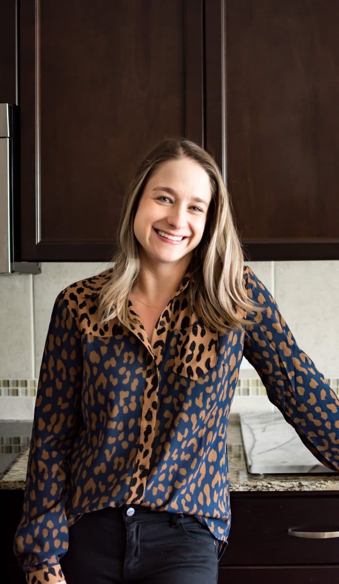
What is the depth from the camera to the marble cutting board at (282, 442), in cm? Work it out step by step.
Edges: (248, 470), (334, 470)
Actual size parallel to the image plane ~ 22.7 cm
Apparent size = 334 - 248 = 86 px
Focal length ~ 570 px
Depth = focal length * actual size / apparent size = 570 * 22.7 / 86 = 150.5 cm
